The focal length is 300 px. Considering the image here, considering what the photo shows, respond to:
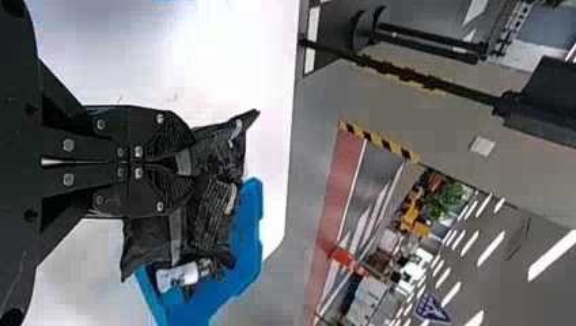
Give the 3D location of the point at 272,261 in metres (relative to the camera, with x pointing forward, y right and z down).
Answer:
(3.114, -0.170, 1.058)

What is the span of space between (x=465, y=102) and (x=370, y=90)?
723mm

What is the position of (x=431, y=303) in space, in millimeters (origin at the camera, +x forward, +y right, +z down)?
(4206, 2063, 2050)

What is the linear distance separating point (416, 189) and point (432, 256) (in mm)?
2149

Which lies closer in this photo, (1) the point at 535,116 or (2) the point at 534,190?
(1) the point at 535,116

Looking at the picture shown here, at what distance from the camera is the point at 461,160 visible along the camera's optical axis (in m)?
2.276

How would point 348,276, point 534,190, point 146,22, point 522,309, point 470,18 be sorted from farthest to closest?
1. point 348,276
2. point 470,18
3. point 522,309
4. point 534,190
5. point 146,22

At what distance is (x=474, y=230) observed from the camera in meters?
7.865

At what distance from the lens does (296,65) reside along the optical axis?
1.891 m

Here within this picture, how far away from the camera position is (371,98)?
2510 millimetres

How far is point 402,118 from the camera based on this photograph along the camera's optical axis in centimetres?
242.0

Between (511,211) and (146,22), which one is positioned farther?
(511,211)

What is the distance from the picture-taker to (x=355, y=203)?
4803mm

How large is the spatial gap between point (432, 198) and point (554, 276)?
20.282ft

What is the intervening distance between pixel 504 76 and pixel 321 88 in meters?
1.419

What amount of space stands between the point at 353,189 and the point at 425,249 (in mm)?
6569

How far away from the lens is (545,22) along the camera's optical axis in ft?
32.898

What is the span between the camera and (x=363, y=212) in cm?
564.0

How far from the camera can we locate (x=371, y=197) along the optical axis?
5.606m

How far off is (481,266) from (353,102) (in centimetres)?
560.7

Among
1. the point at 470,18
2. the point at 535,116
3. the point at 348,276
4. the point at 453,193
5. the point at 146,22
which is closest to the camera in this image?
the point at 146,22

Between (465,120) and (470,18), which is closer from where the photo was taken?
(465,120)

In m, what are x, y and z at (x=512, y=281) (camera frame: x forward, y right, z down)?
(4.580, 3.534, 1.893)
